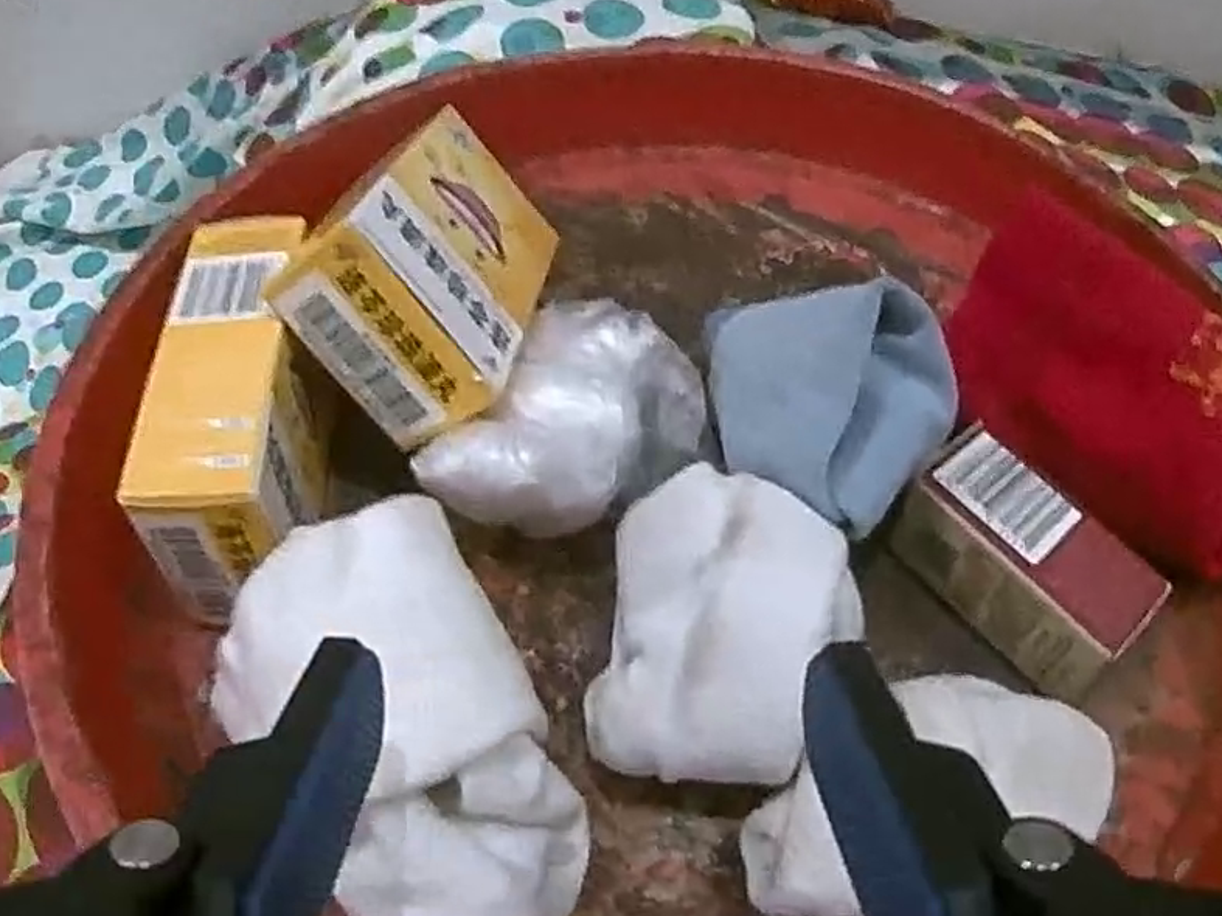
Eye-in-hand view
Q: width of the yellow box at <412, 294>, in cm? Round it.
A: 5 centimeters or so.
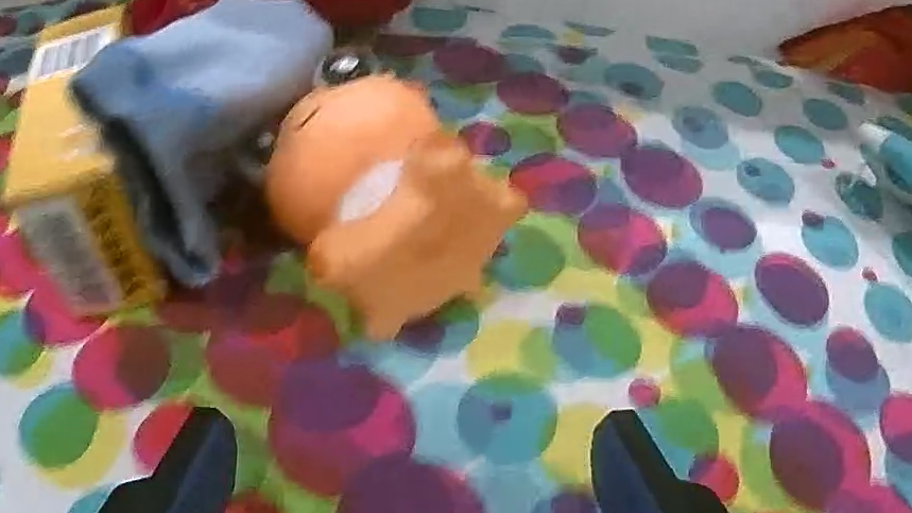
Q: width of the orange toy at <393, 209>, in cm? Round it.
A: 4 centimeters or so.
